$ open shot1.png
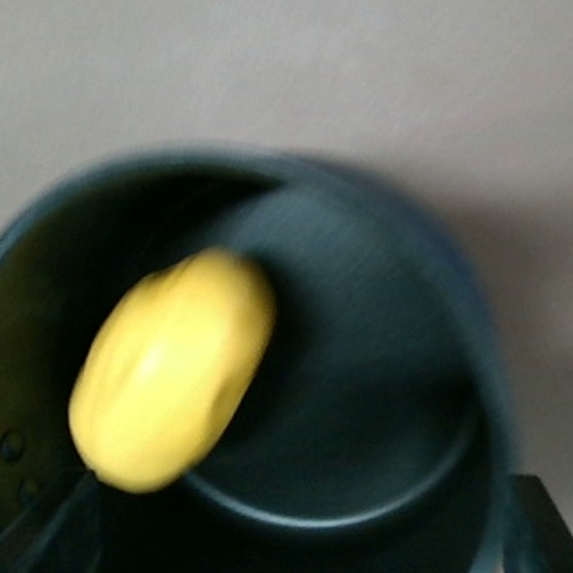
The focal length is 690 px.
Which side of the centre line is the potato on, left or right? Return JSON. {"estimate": "left"}
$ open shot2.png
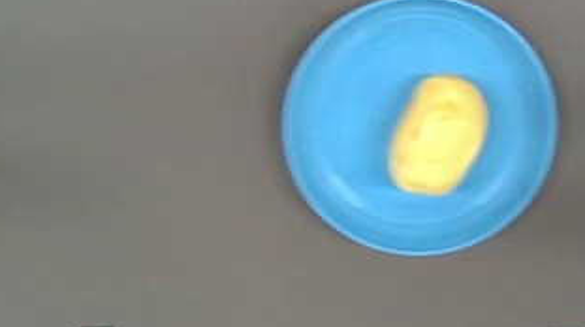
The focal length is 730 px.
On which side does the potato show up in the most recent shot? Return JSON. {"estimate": "right"}
